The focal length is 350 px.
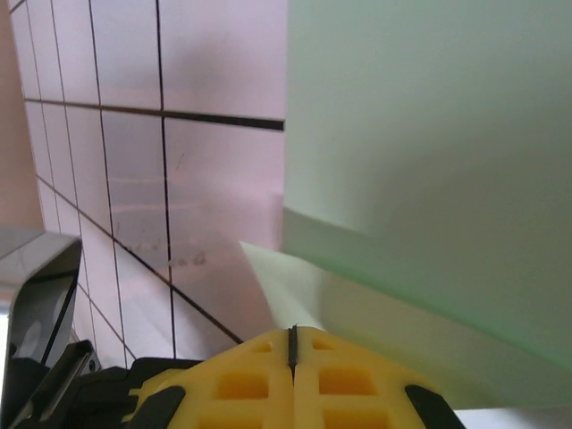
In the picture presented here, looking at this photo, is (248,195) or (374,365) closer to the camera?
(374,365)

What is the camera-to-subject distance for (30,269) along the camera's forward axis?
9.4 centimetres

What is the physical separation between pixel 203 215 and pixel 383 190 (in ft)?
0.327

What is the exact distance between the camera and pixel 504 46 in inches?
2.79

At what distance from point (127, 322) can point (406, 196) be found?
0.276 metres

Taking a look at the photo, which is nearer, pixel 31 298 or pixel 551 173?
pixel 551 173

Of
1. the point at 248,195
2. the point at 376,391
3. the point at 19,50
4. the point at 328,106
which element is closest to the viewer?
the point at 376,391

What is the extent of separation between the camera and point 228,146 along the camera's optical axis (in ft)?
0.479

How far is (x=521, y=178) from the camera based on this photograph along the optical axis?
73 millimetres

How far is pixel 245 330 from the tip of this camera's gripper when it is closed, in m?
0.073

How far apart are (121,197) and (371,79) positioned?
0.214 metres

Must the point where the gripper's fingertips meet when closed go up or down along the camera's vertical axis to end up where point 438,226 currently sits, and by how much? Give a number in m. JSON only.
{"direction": "up", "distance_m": 0.032}

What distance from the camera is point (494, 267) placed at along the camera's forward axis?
0.079 meters

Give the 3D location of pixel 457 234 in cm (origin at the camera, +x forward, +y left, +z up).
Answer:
(8.4, -4.1, -0.4)

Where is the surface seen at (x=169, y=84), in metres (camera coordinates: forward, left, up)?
(0.173, 0.057, 0.066)

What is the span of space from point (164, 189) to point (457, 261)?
6.29 inches

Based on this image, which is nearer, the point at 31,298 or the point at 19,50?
the point at 31,298

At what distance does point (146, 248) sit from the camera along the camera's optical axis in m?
0.233

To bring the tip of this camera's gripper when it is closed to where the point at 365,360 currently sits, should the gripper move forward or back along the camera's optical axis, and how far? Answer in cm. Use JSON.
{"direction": "back", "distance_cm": 2.1}

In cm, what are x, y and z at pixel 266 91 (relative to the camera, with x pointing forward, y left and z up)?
(12.4, 0.7, 4.5)

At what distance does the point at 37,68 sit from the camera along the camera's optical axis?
1.240 feet

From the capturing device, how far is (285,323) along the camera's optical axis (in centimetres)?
13.9

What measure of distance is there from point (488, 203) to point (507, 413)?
1.98 inches

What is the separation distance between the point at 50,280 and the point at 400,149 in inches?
4.25

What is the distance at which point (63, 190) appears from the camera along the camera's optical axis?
1.256ft

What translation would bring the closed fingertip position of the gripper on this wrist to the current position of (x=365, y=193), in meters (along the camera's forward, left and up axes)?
(0.008, -0.021, 0.042)

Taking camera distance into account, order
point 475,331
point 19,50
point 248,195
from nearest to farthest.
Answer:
point 475,331, point 248,195, point 19,50
